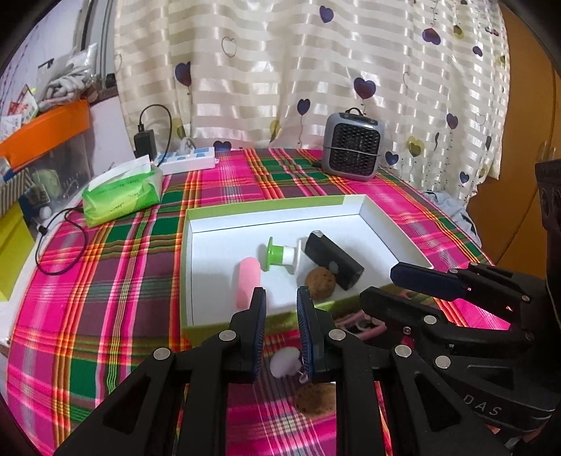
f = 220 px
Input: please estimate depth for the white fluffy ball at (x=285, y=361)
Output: Seen from the camera, the white fluffy ball at (x=285, y=361) lies at a depth of 131mm.
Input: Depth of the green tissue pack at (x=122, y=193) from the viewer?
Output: The estimated depth of the green tissue pack at (x=122, y=193) from the camera is 261mm.
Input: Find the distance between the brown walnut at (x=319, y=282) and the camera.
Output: From where the picture was taken, the brown walnut at (x=319, y=282) is about 186mm away.
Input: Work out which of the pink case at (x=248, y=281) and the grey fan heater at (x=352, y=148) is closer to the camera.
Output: In the depth comparison of the pink case at (x=248, y=281) and the grey fan heater at (x=352, y=148), the closer one is the pink case.
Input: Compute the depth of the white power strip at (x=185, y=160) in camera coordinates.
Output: The white power strip at (x=185, y=160) appears at a camera distance of 389mm.
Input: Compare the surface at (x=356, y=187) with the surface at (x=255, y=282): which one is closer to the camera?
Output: Of the surface at (x=356, y=187) and the surface at (x=255, y=282), nearest the camera position is the surface at (x=255, y=282).
